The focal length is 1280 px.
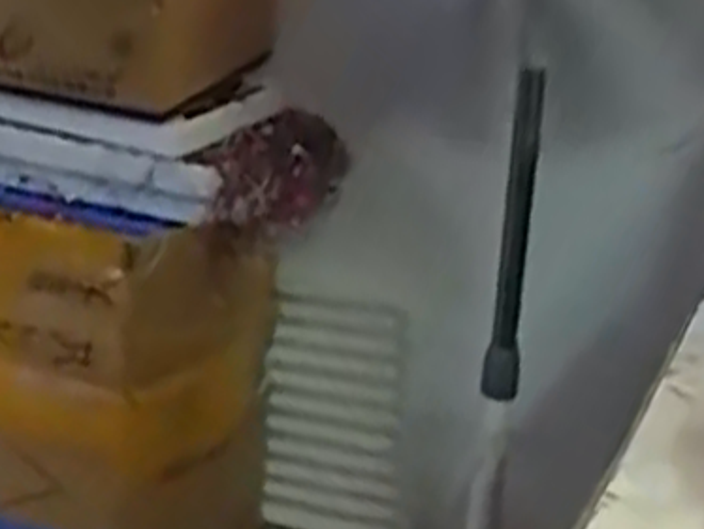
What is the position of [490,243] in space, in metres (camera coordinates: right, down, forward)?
(0.153, -0.023, 1.449)

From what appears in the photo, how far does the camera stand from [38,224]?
4.865 ft

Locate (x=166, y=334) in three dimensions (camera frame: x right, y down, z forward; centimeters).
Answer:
(-21.8, 8.2, 149.8)

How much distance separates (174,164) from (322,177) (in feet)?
0.931

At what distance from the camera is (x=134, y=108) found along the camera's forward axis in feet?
4.888

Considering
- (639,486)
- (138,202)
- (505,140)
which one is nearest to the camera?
(639,486)

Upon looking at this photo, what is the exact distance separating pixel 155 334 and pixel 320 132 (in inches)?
15.06

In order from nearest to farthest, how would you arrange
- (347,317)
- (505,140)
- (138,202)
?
(505,140) < (138,202) < (347,317)

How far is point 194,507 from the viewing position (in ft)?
5.018

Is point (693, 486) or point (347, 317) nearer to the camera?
point (693, 486)

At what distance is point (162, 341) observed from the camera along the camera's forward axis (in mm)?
1499

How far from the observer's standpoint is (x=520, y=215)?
1.419m

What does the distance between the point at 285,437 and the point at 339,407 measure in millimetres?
121

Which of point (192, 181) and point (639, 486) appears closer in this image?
point (639, 486)

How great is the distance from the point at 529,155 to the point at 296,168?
0.286 m

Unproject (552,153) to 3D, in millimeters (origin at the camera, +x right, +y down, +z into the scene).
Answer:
(214, -118, 1402)

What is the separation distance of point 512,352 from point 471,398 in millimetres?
92

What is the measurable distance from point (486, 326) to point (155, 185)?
42.3cm

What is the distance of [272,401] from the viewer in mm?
1855

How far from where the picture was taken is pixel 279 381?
1843 mm

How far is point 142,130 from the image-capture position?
4.885 feet

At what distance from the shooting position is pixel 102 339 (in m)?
1.427

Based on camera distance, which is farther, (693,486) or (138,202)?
(138,202)
